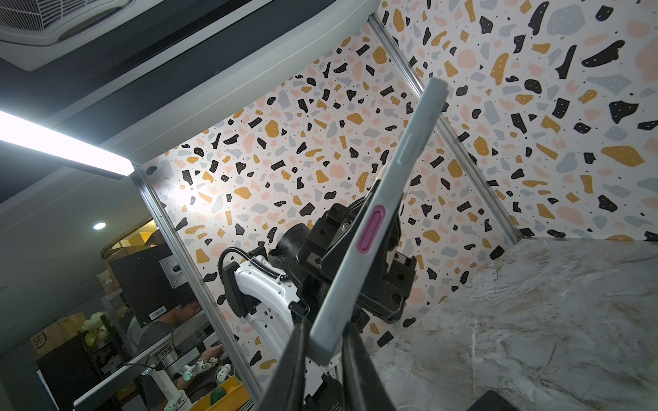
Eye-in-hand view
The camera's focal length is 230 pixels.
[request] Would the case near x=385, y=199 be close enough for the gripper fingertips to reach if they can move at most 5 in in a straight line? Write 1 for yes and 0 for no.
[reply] 1
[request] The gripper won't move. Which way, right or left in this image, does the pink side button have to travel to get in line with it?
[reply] left
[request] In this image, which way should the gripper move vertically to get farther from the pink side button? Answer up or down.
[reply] down
